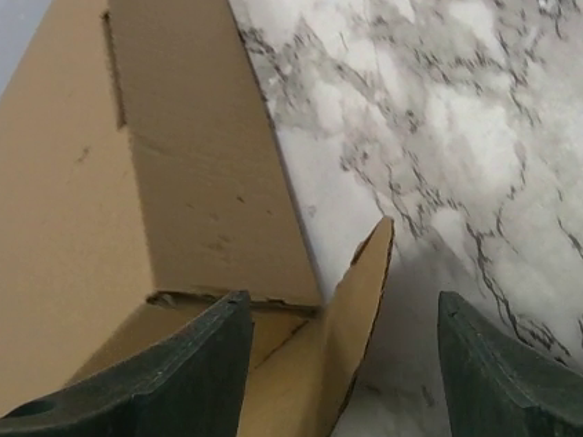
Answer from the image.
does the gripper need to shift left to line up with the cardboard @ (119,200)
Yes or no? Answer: yes
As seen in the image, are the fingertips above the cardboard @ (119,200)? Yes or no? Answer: no
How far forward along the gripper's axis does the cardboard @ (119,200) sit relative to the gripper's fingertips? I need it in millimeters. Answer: approximately 31 mm
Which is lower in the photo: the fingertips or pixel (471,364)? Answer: pixel (471,364)
